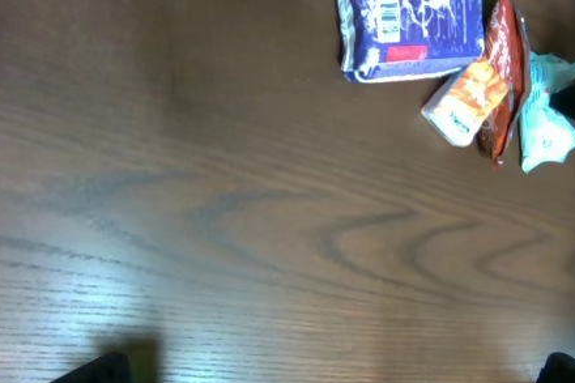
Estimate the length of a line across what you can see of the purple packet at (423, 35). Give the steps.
Physical size ~ 12.5 cm
Edge pixels: (343, 35), (484, 35)
Apparent size = 484 - 343 = 141 px
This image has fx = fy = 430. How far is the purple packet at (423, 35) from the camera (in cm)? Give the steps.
Distance = focal length * physical size / apparent size = 430 * 12.5 / 141 = 38.1 cm
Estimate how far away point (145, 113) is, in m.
0.324
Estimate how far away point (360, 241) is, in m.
0.414
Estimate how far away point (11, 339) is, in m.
0.307
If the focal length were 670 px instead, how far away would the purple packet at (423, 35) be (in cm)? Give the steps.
Distance = focal length * physical size / apparent size = 670 * 12.5 / 141 = 59.4 cm
